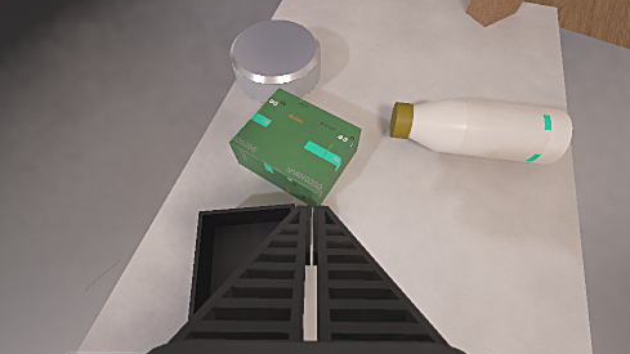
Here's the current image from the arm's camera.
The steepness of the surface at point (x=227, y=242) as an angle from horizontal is 0 degrees.
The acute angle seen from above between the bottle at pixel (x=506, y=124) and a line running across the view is 8 degrees.
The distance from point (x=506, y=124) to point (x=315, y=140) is 14.6 cm.
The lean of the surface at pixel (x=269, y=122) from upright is 90 degrees.
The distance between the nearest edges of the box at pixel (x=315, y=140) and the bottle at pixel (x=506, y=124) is 2.8 cm.
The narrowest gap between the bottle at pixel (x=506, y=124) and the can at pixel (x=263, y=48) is 8.0 cm.
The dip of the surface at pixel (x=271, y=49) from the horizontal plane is 0 degrees.
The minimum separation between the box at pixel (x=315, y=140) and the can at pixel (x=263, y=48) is 0.8 cm.
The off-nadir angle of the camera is 27 degrees.
